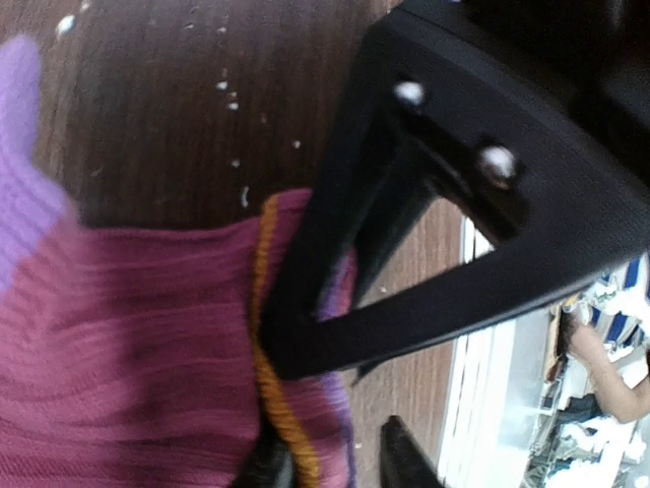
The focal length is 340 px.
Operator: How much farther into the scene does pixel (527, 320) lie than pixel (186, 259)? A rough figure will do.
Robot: 26 cm.
